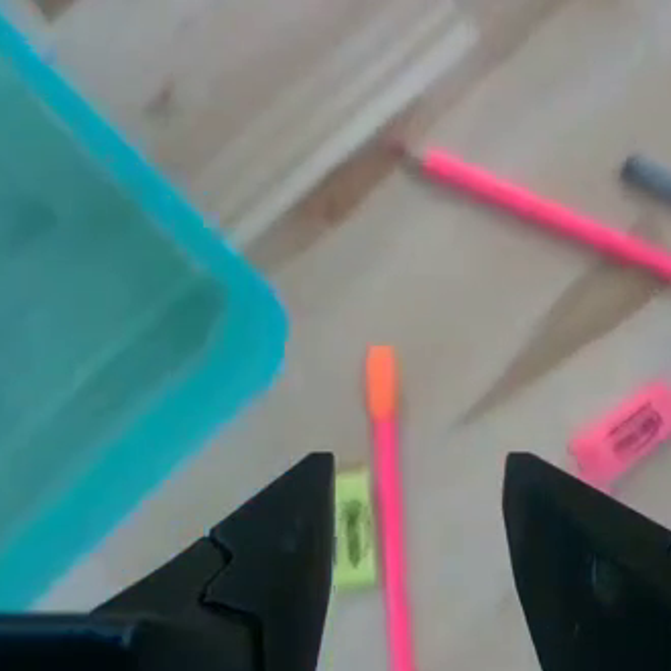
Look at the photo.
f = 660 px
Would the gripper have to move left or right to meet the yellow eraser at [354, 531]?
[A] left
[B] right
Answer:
A
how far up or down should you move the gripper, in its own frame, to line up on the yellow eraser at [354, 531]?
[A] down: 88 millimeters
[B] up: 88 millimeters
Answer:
A
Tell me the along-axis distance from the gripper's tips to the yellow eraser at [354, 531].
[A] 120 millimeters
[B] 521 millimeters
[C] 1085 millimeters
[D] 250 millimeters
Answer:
A
